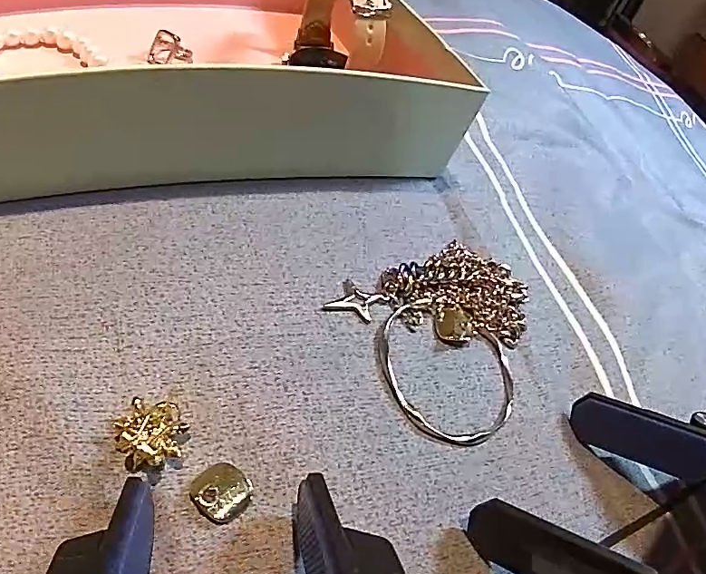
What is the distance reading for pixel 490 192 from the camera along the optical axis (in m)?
0.25

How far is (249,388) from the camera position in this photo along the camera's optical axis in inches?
5.60

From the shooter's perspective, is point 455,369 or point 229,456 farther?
point 455,369

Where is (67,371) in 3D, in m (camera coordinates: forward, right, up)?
(0.126, -0.072, -0.021)

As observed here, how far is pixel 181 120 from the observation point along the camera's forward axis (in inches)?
6.34

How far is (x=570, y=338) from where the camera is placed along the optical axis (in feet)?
0.68

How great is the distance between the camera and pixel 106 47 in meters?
0.22

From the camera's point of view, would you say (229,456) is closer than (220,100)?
Yes

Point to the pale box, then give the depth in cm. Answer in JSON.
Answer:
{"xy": [190, 137], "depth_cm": 16.8}

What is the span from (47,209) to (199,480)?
10.2 cm

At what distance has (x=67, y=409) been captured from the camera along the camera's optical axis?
0.393ft

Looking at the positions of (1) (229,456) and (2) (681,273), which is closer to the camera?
(1) (229,456)

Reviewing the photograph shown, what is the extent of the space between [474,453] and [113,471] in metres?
0.10

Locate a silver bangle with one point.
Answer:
(445, 382)

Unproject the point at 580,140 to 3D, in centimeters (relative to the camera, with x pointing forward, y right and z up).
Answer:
(32.3, 14.7, 9.3)

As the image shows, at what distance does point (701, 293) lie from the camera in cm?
26.9

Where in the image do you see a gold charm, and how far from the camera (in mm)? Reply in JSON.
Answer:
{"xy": [222, 492], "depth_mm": 121}

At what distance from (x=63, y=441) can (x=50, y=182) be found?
0.285 feet

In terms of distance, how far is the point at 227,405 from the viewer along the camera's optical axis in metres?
0.14

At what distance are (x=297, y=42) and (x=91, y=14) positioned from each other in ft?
0.35
